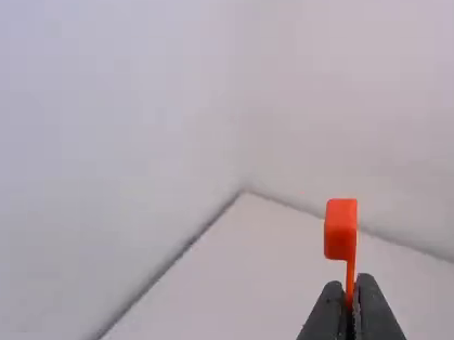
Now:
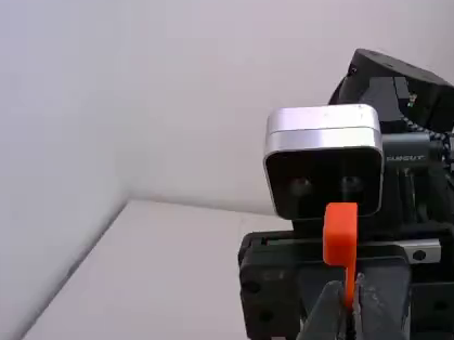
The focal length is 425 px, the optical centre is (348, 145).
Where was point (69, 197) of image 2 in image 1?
[200, 179]
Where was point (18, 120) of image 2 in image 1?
[182, 106]
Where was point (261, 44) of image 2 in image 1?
[386, 70]
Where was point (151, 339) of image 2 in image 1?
[247, 319]
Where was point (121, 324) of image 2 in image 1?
[224, 299]
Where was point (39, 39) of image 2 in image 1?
[209, 41]
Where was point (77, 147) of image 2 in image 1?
[214, 137]
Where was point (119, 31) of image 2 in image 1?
[264, 42]
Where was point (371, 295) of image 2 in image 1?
on the gripper
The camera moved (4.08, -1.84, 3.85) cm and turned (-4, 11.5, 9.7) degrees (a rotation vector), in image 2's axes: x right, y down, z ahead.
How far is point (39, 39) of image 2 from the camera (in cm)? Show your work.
Same point in image 1: (209, 41)
Lens distortion: too large to triangulate
Depth ≈ 59.8 cm
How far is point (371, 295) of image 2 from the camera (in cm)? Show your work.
Same point in image 1: it moves with the camera, so can't triangulate
Depth ≈ 8.2 cm
